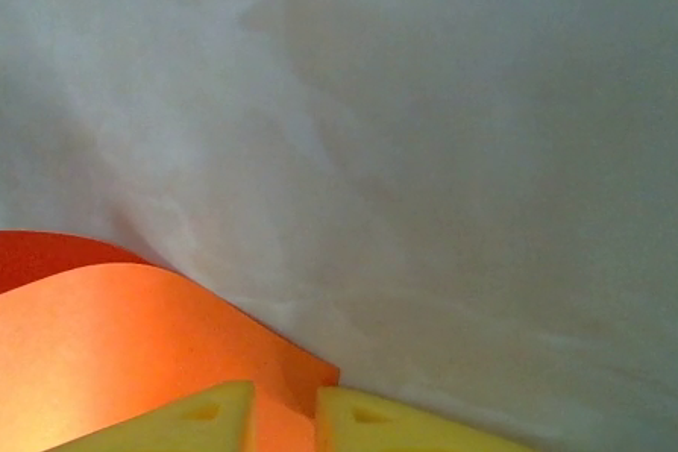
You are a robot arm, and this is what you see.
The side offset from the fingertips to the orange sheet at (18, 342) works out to 0.044 metres left.
